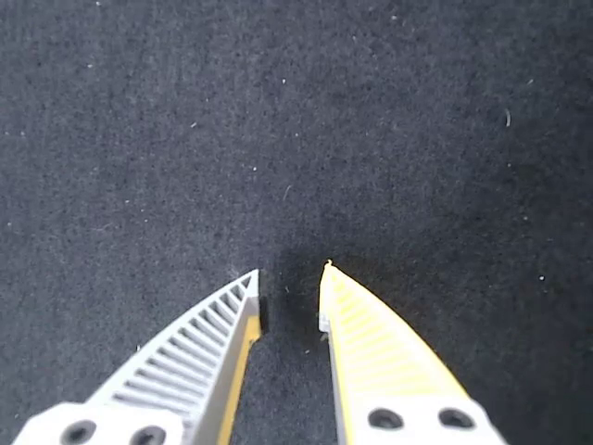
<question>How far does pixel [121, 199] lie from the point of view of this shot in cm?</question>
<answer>14.3</answer>
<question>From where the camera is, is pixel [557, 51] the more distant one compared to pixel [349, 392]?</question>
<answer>yep</answer>
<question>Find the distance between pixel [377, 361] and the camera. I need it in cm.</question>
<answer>8.9</answer>
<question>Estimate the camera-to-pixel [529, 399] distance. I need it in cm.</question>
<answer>12.4</answer>
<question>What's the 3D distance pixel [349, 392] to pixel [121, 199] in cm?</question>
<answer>10.0</answer>
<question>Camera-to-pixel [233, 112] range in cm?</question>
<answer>13.7</answer>
